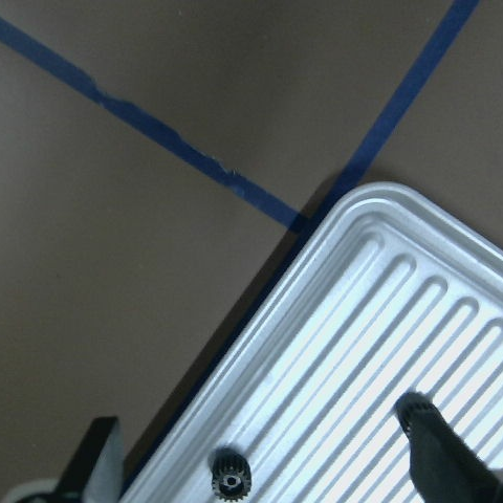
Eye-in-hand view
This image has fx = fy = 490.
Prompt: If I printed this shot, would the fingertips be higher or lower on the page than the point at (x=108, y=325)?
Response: lower

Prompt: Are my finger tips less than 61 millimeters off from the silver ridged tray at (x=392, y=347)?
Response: nope

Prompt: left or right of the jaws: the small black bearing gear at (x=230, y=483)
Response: left

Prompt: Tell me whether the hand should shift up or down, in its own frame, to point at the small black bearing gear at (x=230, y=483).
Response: down

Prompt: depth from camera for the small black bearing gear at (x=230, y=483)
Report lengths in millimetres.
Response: 267 millimeters

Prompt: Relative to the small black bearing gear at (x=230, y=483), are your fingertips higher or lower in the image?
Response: higher

